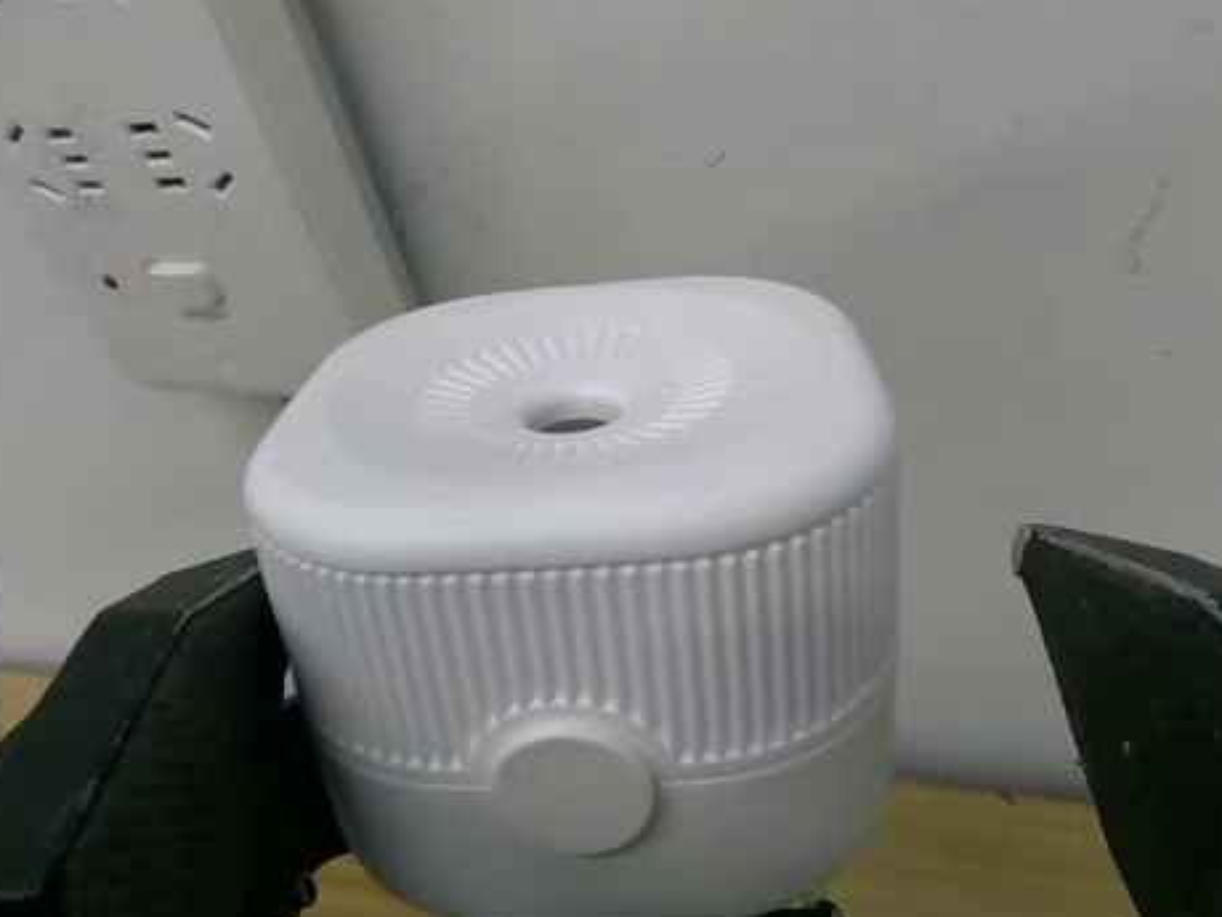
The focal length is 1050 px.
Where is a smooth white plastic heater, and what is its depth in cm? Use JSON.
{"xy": [572, 524], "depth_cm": 6.9}
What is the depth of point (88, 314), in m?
0.278
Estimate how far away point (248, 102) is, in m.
0.210
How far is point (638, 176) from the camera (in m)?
0.227
